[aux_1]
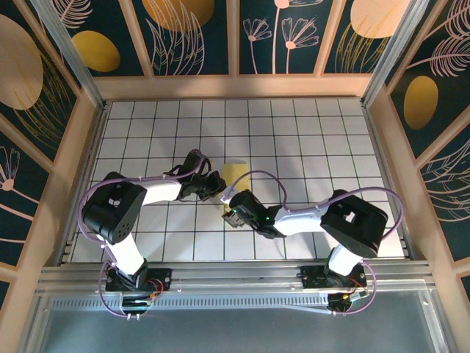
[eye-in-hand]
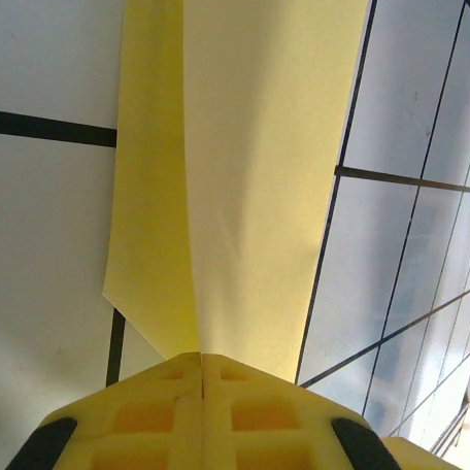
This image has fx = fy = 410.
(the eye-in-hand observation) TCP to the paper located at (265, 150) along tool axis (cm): 5.7
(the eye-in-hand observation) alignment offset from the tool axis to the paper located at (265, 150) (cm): right: 2.2, then up: 3.6
